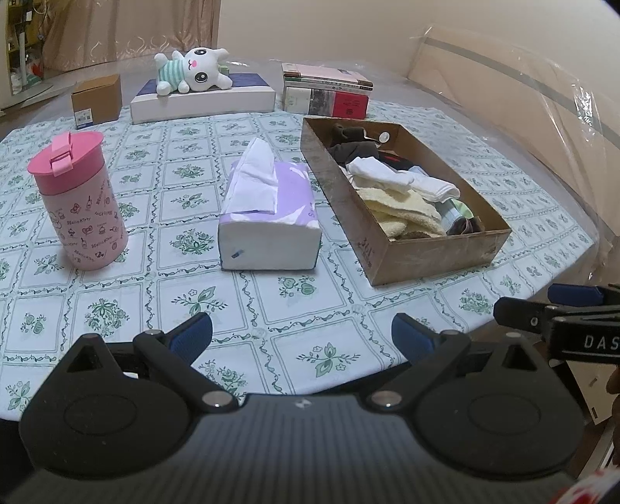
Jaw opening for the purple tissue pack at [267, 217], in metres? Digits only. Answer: 0.092
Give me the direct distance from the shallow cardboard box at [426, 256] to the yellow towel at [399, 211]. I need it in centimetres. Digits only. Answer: 7.4
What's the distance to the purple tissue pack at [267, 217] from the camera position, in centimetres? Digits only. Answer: 26.1
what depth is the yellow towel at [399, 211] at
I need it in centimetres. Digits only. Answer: 34.6
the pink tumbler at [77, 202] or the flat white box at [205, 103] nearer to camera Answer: pink tumbler
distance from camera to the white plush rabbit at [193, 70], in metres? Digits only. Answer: 0.545
